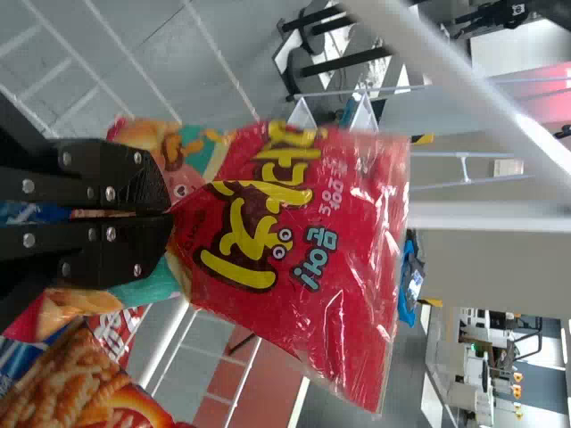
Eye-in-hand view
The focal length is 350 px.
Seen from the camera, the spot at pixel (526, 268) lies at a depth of 1695 mm.
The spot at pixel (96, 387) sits 198 mm from the camera.
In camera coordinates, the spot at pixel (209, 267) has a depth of 143 mm.
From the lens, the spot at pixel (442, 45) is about 161 mm away.
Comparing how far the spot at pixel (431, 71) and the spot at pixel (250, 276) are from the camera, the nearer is the spot at pixel (250, 276).
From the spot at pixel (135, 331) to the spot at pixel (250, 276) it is 212 mm.
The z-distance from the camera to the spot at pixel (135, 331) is 296 mm.
